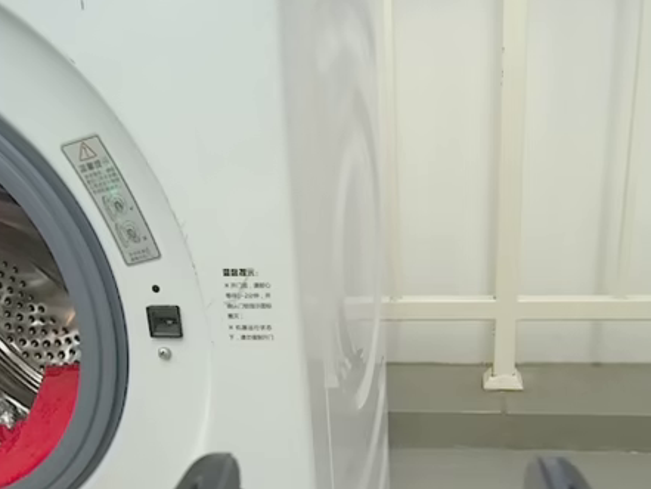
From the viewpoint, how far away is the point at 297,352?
0.454m

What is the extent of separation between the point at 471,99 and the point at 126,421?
1.055 metres

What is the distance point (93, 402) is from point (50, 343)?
453mm

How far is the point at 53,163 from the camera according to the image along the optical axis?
48.1 cm

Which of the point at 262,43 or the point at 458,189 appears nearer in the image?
the point at 262,43

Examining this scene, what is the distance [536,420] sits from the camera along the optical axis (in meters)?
1.268

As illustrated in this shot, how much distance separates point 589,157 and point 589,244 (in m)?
0.159

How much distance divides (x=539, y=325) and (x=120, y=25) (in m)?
1.227

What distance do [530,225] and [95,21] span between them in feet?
3.648

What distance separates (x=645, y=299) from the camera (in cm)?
133.8

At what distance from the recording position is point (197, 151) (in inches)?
17.47

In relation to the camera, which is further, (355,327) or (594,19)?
(594,19)

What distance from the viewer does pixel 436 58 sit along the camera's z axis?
1.408 m

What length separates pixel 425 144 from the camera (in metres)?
1.432

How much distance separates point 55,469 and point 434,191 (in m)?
1.037

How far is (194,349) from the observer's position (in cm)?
48.6

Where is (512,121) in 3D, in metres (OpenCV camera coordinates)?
(0.323, -0.207, 1.323)

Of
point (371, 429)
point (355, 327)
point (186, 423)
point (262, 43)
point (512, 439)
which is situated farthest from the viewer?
point (512, 439)

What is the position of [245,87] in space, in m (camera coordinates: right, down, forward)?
(-0.044, -0.084, 0.434)

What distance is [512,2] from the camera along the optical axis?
1294 mm

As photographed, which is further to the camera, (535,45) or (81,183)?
(535,45)

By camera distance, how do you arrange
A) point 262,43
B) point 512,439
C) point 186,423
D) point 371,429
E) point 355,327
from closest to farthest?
point 262,43, point 186,423, point 355,327, point 371,429, point 512,439

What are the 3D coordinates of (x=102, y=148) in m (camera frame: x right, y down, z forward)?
(-0.136, -0.056, 0.473)
